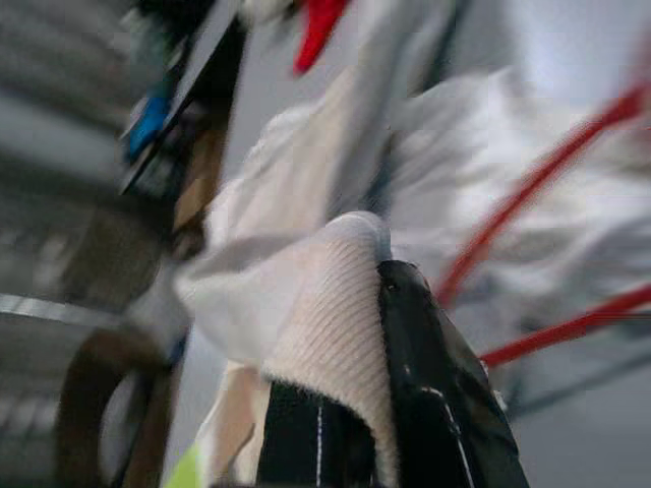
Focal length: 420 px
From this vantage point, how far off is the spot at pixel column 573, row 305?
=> 18.9 cm
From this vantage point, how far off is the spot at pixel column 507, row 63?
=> 29.0 cm
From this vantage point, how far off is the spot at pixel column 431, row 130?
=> 29.5 cm
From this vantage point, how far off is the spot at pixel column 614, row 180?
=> 18.3 cm
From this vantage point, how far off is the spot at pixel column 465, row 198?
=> 25.5 cm
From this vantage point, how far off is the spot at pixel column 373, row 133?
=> 29.2 cm
